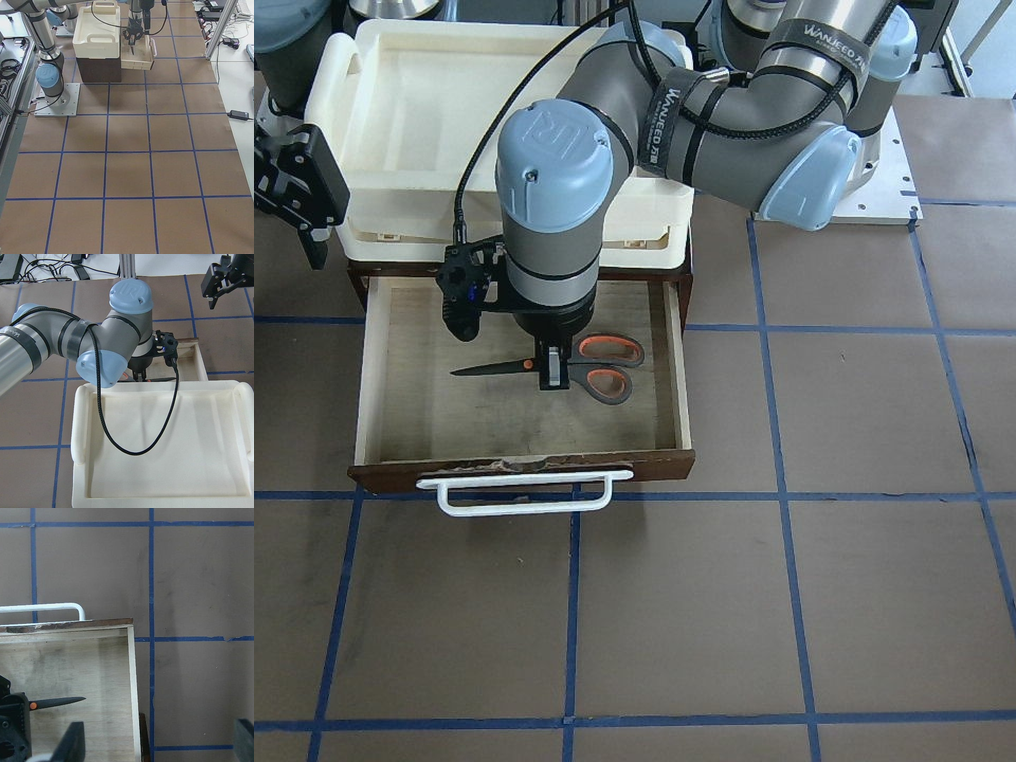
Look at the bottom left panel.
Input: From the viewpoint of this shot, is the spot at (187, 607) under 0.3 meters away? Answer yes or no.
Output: No
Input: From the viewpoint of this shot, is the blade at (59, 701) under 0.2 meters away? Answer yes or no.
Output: No
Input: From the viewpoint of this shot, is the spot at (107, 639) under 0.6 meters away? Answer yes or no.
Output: Yes
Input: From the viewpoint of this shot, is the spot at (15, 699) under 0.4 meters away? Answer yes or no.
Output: Yes
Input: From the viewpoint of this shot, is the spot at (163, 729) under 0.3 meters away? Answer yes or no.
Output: No
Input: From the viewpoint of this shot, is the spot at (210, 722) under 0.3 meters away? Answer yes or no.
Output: No
